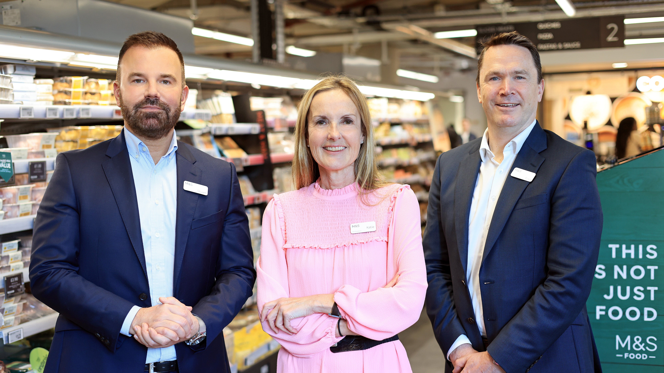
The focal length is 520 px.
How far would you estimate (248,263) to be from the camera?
2.15 meters

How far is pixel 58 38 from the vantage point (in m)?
2.64

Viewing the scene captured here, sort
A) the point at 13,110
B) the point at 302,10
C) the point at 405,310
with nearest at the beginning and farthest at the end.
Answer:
1. the point at 405,310
2. the point at 13,110
3. the point at 302,10

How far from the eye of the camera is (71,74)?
3291 millimetres

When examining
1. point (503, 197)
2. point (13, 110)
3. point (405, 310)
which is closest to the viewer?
point (405, 310)

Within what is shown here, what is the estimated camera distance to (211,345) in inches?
79.3

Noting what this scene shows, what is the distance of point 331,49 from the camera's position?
16375mm

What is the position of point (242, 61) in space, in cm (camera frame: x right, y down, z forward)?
(-72, -100, 413)

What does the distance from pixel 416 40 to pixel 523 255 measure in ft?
42.6

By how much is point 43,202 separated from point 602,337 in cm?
258

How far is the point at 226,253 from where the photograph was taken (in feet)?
6.84

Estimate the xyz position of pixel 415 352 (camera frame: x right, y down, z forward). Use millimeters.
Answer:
(819, 1630, 5062)

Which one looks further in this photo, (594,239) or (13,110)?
(13,110)

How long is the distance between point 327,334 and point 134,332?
0.66 m

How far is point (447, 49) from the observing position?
15.0m

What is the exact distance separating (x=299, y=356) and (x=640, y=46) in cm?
754

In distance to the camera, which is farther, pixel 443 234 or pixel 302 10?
pixel 302 10

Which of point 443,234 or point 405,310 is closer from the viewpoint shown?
point 405,310

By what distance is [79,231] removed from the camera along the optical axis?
1.86 metres

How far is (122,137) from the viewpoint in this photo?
202 cm

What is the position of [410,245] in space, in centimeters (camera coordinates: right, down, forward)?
(27, 20, 179)

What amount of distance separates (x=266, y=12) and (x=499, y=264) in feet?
16.7

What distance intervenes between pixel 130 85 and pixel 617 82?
10.2m
